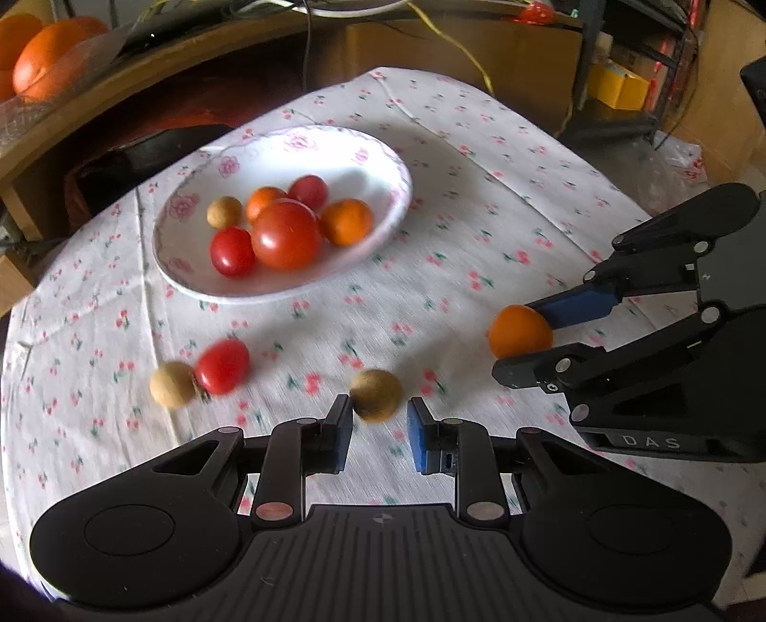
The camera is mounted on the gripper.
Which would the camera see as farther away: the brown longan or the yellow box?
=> yellow box
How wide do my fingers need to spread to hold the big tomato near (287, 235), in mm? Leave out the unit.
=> 40
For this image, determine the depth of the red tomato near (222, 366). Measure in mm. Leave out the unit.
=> 169
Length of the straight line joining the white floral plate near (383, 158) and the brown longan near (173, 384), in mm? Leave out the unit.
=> 206
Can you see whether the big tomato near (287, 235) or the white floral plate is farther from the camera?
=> white floral plate
